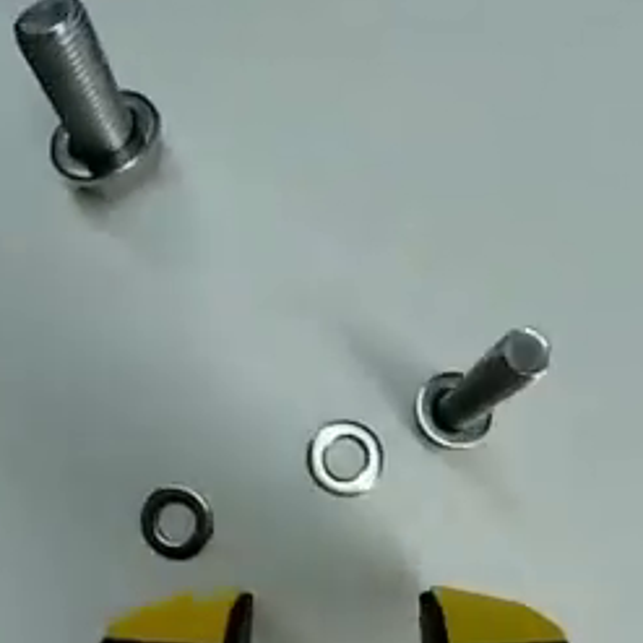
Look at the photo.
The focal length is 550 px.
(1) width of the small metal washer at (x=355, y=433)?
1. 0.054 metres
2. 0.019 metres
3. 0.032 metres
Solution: 2. 0.019 metres
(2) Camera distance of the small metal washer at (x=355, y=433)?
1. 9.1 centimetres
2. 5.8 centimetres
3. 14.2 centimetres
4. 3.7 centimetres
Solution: 3. 14.2 centimetres
